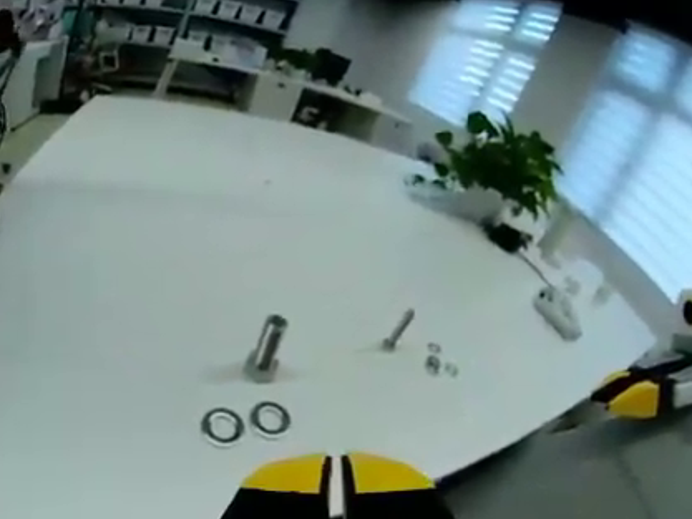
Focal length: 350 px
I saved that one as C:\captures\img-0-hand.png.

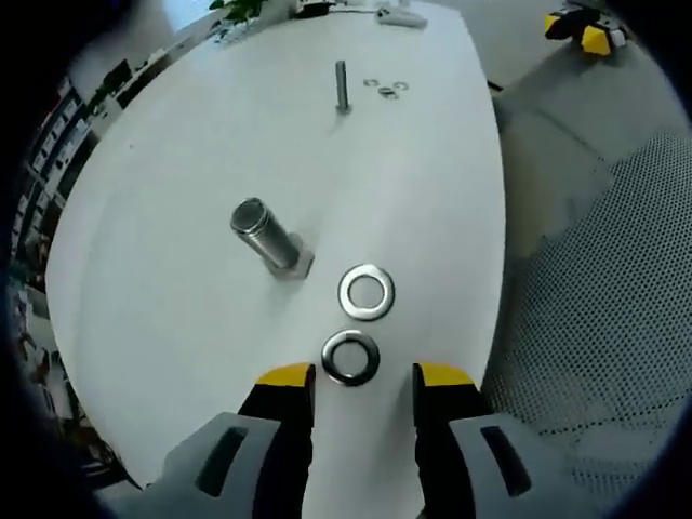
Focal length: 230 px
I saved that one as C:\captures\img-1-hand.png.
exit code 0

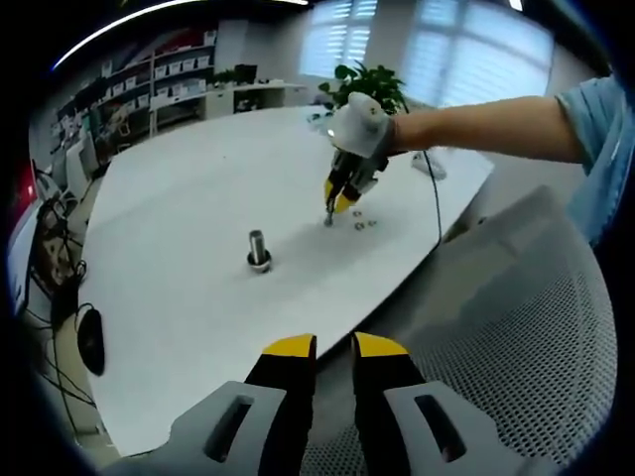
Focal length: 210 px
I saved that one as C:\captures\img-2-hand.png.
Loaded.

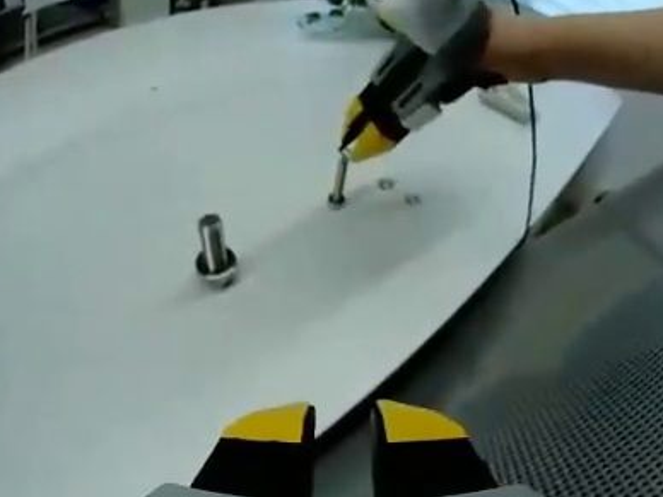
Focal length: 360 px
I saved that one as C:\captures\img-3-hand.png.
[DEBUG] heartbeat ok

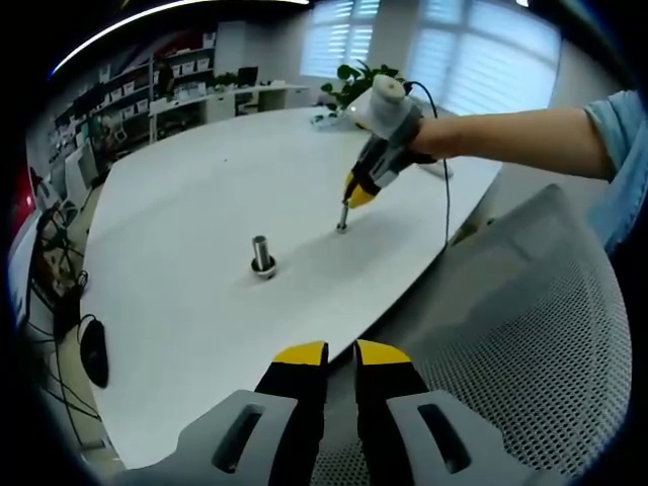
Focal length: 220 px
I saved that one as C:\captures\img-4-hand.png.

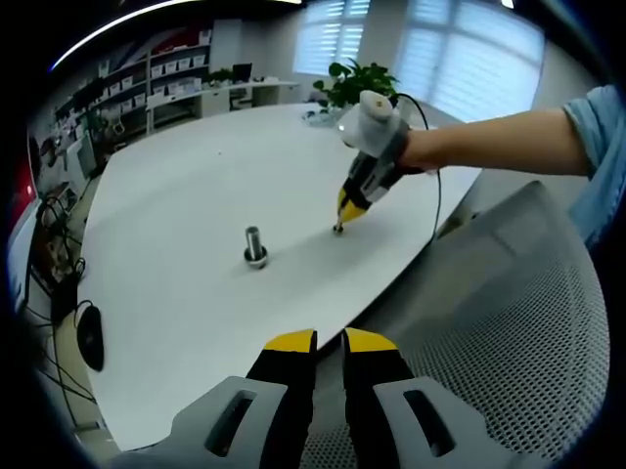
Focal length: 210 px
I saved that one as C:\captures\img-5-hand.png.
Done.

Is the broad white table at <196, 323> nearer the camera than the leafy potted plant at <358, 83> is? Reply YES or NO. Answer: YES
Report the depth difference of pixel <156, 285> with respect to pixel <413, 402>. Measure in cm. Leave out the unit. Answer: 19.7
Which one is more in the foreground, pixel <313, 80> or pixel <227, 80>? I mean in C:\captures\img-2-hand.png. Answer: pixel <227, 80>
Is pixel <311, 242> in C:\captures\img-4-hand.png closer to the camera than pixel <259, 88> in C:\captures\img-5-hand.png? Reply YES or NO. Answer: YES
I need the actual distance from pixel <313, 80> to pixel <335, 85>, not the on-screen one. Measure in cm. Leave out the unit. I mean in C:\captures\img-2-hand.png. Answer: 57.2
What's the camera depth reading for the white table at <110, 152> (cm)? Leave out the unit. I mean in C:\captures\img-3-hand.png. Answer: 41.6
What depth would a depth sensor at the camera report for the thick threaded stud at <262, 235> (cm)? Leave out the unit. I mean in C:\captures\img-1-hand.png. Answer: 9.7
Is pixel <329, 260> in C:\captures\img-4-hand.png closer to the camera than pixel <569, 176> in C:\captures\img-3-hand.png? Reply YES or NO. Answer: YES
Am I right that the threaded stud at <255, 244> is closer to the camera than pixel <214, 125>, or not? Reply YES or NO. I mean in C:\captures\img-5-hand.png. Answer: YES
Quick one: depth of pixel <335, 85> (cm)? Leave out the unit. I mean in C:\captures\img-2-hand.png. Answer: 267.7
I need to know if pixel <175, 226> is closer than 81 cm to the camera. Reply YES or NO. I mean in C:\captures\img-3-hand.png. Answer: YES
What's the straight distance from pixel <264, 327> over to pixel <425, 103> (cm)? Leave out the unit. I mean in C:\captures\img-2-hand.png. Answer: 264.9
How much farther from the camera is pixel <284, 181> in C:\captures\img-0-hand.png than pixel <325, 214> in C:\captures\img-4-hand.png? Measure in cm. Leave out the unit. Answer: 29.8
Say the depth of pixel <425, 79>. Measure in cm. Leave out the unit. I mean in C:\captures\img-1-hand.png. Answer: 23.5
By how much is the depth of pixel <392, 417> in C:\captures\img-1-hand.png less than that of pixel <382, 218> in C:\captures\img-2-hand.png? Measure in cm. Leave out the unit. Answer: 31.8
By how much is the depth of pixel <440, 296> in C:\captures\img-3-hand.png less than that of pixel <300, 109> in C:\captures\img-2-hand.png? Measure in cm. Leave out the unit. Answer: 80.2
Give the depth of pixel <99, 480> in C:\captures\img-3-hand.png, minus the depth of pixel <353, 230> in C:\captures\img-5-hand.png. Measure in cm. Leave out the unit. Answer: -21.6
